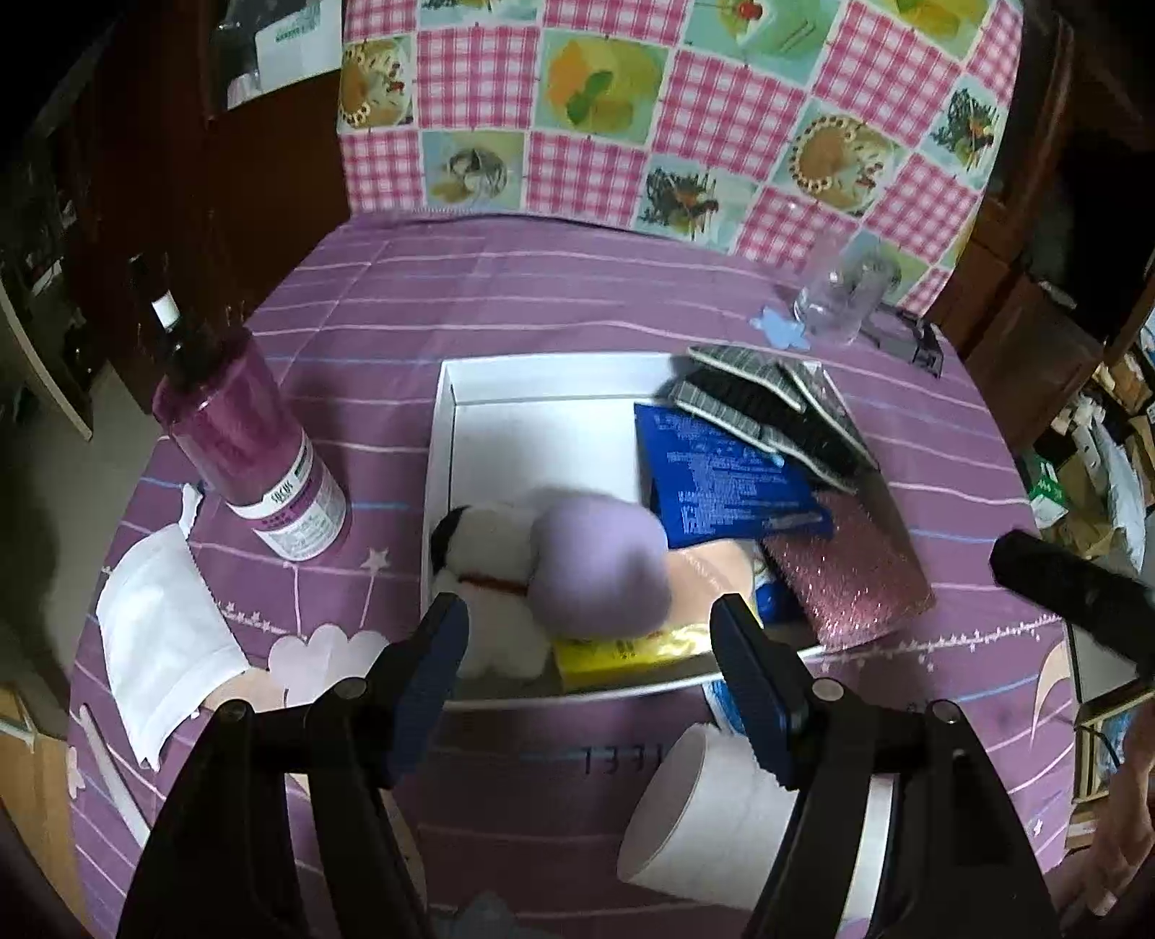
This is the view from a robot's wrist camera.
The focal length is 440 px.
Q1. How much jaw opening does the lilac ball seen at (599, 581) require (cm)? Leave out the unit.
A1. 5.9

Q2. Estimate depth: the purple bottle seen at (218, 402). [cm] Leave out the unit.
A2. 12.1

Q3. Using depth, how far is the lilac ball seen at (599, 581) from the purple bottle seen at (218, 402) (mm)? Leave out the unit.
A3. 171

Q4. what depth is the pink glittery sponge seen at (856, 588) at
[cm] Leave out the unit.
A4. 18.7

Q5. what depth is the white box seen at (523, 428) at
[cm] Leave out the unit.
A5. 28.0

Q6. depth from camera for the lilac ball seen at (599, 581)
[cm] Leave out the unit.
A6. 18.0

